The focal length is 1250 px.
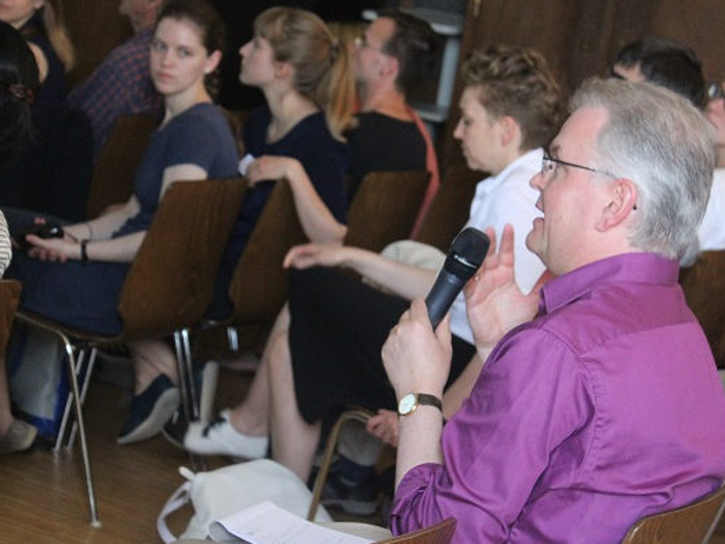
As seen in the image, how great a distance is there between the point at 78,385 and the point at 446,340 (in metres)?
2.05

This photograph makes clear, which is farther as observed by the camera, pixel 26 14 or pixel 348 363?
pixel 26 14

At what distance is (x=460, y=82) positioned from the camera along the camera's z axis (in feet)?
18.6

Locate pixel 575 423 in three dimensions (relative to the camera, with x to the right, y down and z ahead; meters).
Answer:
(0.29, 0.21, 1.72)

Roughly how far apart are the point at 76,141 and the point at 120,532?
5.24 ft

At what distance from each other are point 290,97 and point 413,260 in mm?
999

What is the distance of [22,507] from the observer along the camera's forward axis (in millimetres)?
3371

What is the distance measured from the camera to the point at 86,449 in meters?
3.47

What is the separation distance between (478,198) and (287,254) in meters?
0.66

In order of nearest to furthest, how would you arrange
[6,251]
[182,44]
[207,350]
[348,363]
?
[6,251] → [348,363] → [182,44] → [207,350]

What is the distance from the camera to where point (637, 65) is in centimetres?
391

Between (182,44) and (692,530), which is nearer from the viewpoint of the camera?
(692,530)

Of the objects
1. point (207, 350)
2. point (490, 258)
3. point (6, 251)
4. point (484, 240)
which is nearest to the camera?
point (484, 240)

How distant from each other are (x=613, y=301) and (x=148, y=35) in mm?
3647

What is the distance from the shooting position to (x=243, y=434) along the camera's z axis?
3821 mm

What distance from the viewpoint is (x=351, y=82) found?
4.47 meters

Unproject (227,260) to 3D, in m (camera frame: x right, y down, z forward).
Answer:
(-0.45, -0.04, 4.17)

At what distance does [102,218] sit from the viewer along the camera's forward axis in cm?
410

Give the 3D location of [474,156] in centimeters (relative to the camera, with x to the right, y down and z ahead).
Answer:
(31, -32, 347)

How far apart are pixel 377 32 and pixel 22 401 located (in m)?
2.26

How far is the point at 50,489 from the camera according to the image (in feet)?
11.6

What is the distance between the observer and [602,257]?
1880 millimetres
